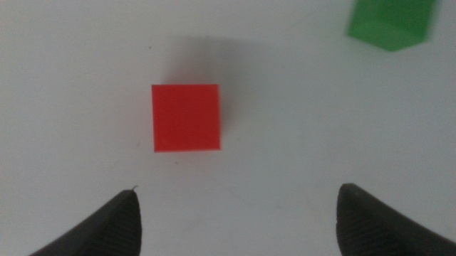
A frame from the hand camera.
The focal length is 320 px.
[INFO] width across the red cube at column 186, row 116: 5.0 cm
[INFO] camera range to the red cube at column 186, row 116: 23.9 cm
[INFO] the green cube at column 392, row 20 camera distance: 26.1 cm
